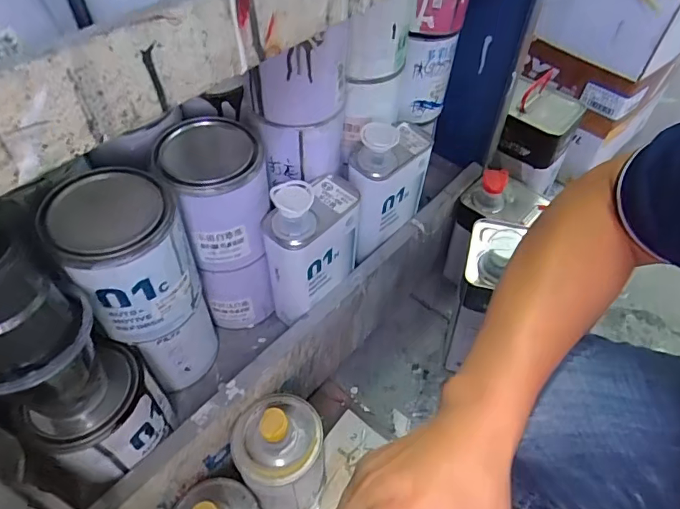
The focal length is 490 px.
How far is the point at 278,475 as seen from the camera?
21.32 inches

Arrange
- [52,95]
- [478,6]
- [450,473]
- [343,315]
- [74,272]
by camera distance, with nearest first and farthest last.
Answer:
[52,95] < [450,473] < [74,272] < [478,6] < [343,315]

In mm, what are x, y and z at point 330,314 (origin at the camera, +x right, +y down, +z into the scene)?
(-11, 74, 609)

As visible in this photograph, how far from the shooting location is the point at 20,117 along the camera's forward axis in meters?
0.213

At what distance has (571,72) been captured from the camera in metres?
0.921

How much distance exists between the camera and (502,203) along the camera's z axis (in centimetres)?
74.7

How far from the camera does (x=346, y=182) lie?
1.824 feet

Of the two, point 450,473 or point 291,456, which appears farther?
point 291,456

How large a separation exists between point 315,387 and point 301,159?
0.364m

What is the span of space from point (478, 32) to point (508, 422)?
486 mm

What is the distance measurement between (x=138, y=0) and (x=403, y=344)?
66.0 centimetres

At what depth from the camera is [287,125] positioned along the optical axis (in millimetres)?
494

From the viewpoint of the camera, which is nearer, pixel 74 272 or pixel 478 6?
pixel 74 272

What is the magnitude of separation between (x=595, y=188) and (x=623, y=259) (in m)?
0.057

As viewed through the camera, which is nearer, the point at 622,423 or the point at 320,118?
the point at 622,423

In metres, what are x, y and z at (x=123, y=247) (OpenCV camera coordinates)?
(-0.168, -0.006, 0.397)

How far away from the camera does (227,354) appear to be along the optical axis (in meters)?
0.642

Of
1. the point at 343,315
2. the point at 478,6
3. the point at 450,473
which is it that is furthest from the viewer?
the point at 343,315

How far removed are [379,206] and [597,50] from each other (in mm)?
584

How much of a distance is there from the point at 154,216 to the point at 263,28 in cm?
19.8

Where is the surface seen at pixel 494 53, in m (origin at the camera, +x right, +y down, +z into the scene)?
(0.210, -0.273, 0.646)

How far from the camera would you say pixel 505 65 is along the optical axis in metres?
0.683

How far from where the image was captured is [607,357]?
0.373 meters
